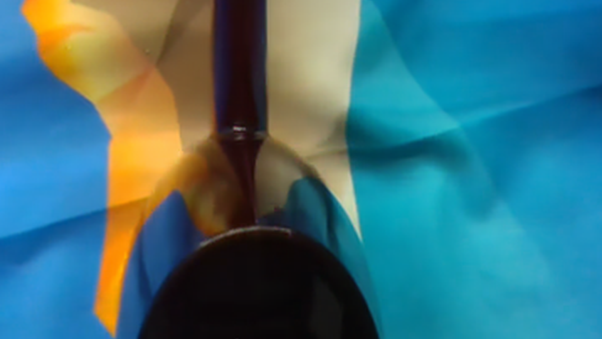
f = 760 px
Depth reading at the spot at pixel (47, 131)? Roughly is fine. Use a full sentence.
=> In camera coordinates, the spot at pixel (47, 131) has a depth of 14 inches.
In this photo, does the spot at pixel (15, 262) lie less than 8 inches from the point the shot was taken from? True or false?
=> False.
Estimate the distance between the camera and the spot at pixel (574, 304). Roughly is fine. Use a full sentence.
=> The camera is separated from the spot at pixel (574, 304) by 15 inches.
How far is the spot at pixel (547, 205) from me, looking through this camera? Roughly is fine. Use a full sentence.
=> From where the picture was taken, the spot at pixel (547, 205) is about 15 inches away.
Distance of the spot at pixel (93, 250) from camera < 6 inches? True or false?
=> False.
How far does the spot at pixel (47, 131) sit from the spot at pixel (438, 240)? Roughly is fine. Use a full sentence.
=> Between the spot at pixel (438, 240) and the spot at pixel (47, 131), the distance is 8 inches.
